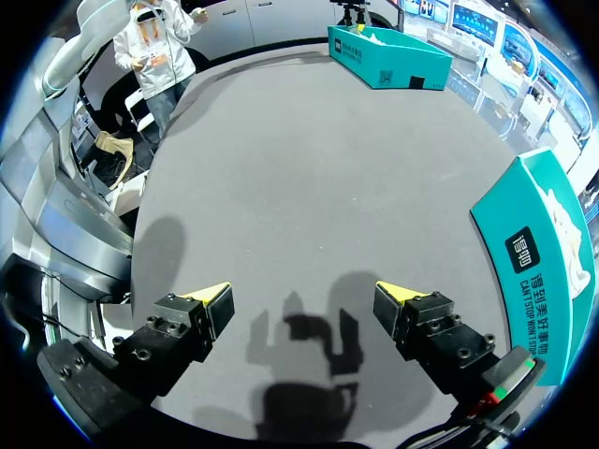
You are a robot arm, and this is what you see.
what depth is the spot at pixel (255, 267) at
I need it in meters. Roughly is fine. The camera is 0.25 m from the spot at pixel (255, 267).
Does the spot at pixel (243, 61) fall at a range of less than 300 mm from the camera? No.
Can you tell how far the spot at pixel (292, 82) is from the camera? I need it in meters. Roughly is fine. Roughly 0.49 m.
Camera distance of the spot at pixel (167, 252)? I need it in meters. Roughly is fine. Estimated at 0.27 m.
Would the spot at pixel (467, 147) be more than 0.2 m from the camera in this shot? Yes.
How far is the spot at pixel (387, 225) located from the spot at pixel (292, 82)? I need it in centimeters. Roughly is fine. My estimate is 49 cm.
